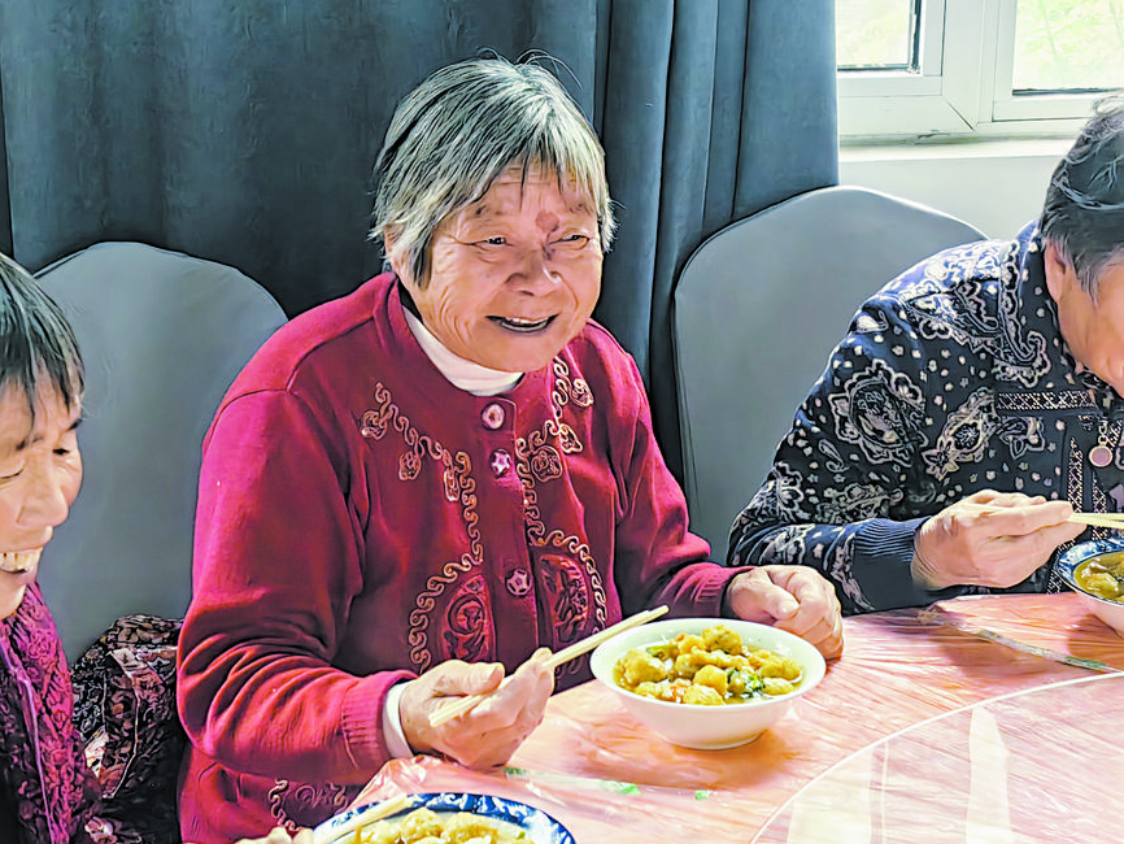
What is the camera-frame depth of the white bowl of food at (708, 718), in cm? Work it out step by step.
Edge pixels: (590, 667), (826, 667)
Actual size parallel to the image plane ≈ 21.8 cm
Apparent size = 826 − 590 = 236 px
Focal length ≈ 1310 px
Distance = focal length × actual size / apparent size = 1310 × 21.8 / 236 = 121.0 cm
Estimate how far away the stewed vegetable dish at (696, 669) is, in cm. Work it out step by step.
Edge pixels: (613, 670), (801, 670)
Actual size parallel to the image plane ≈ 17.4 cm
Apparent size = 801 − 613 = 188 px
Distance = focal length × actual size / apparent size = 1310 × 17.4 / 188 = 121.2 cm
